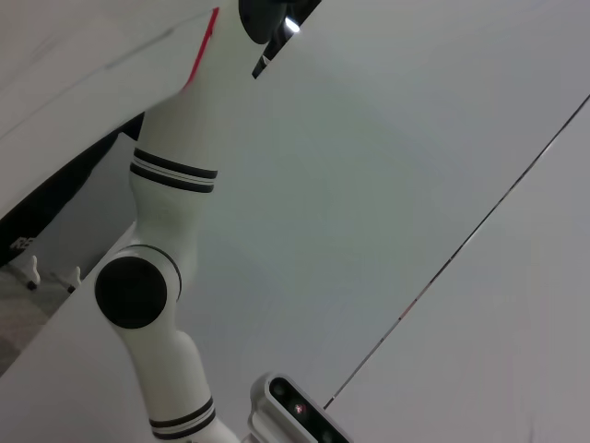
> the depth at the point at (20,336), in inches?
Roughly 117.9 in.
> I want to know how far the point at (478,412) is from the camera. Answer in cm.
It's 76.5 cm away.
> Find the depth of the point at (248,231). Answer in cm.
I'd estimate 83.2 cm.
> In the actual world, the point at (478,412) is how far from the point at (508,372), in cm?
I'd say 6.7 cm.
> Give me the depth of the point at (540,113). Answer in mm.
Approximately 798 mm.
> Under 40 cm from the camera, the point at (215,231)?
No
